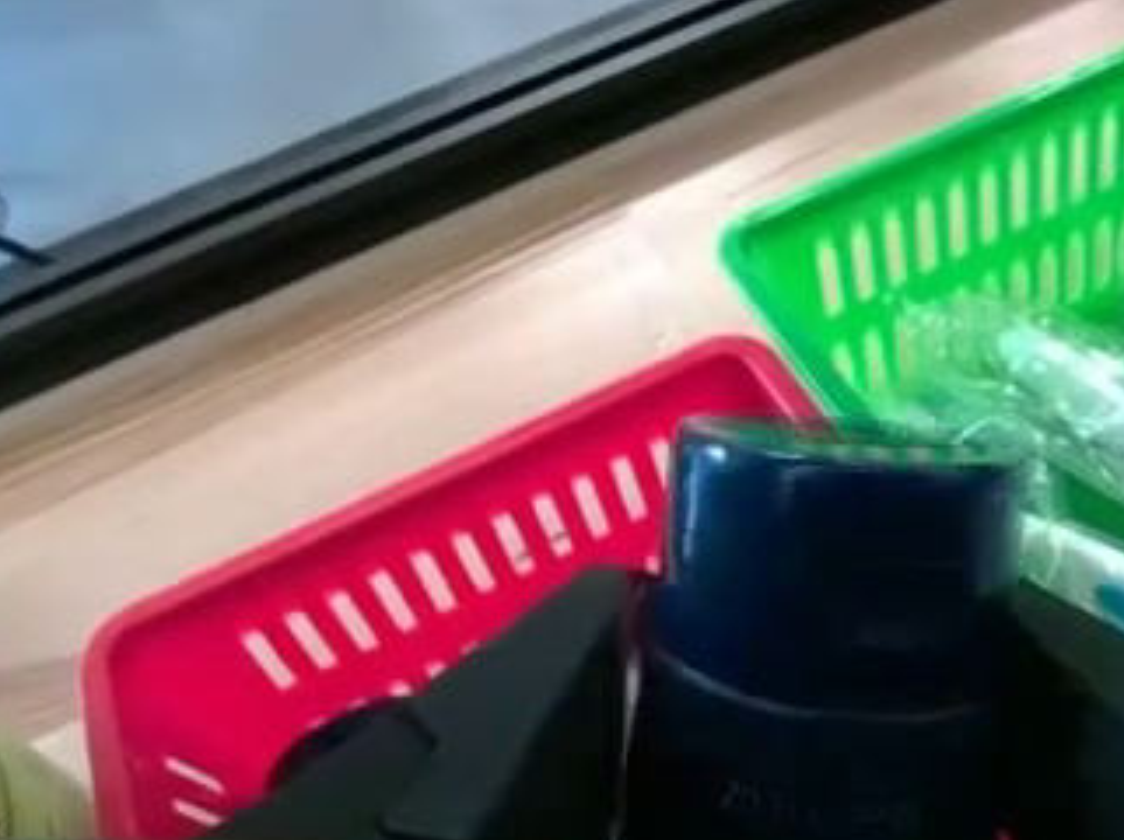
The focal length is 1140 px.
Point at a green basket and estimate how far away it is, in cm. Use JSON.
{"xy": [999, 208], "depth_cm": 21.7}
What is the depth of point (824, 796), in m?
0.086
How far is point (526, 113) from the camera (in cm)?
29.9
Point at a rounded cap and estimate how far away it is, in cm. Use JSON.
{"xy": [842, 530], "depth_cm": 8.3}
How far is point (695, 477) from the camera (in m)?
0.088
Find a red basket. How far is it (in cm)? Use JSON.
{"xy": [327, 621], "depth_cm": 17.8}
